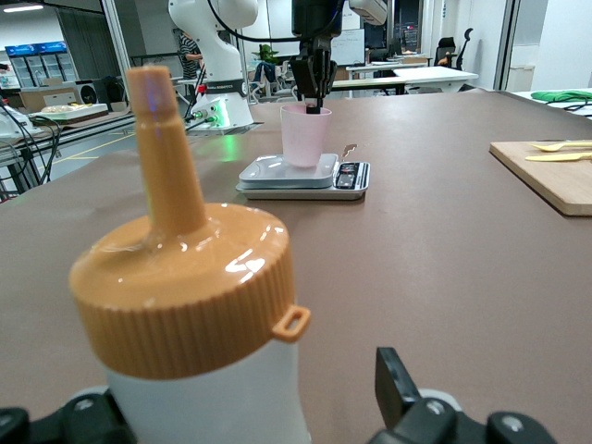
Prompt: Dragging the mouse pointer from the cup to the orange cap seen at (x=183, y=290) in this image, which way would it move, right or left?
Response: left

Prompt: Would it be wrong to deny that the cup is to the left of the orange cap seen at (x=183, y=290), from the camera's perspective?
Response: no

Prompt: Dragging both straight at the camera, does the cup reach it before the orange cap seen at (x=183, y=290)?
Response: no

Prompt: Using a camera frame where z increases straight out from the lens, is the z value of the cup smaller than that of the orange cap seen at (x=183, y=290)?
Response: no

